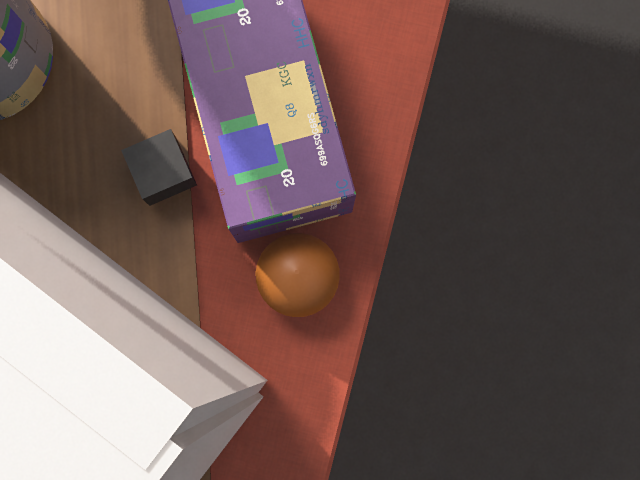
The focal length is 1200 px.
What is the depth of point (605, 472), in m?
1.49
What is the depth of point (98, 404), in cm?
24.9
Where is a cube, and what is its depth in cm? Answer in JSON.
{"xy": [159, 167], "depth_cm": 60.8}
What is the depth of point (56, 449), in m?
0.25
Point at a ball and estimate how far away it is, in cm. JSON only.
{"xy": [297, 275], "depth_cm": 59.0}
